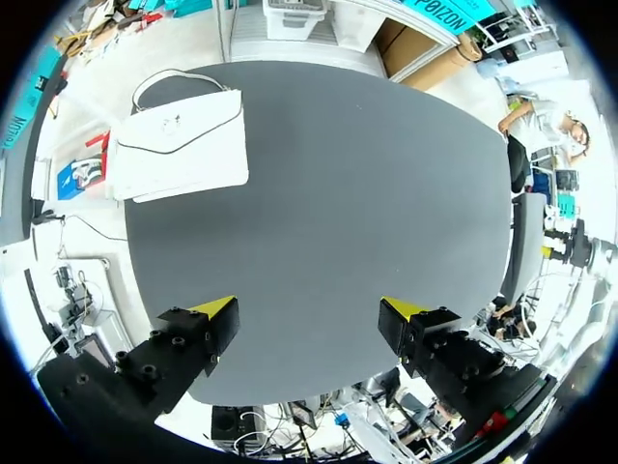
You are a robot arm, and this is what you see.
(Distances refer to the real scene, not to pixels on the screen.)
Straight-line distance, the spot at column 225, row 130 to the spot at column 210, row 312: 216 millimetres.
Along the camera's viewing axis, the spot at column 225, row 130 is 217 millimetres out.
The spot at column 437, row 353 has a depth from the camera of 56 millimetres.
